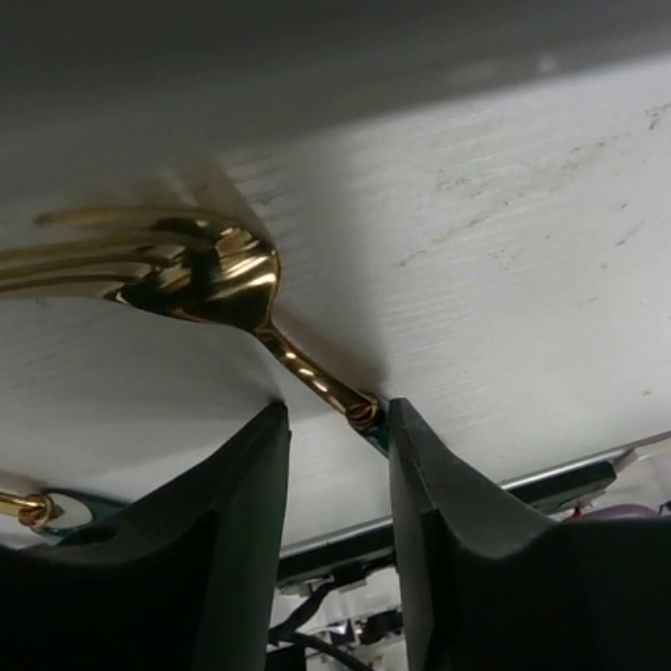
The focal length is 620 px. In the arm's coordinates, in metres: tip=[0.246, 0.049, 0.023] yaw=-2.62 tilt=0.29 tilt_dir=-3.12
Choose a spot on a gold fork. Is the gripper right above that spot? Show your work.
Gold fork: pixel (173, 261)
Going straight down, the gripper lands at: (338, 413)
Error right in the image ≈ -0.021 m
Error up in the image ≈ 0.068 m
Image right, in the arm's axes = (cos(yaw), sin(yaw)) = (cos(-2.62), sin(-2.62)) = (-0.867, -0.498)
Image up, in the arm's axes = (-sin(yaw), cos(yaw)) = (0.498, -0.867)
Move = error right × image right + error up × image up = -0.021 × (-0.867, -0.498) + 0.068 × (0.498, -0.867) = (0.052, -0.048) m
Goal = tip + move = (0.246, 0.049) + (0.052, -0.048) = (0.298, 0.001) m
Length of the move = √(0.052² + (-0.048)²) = 0.071 m
Lined up (within 0.02 m)? 0.071 ≥ 0.02, so no
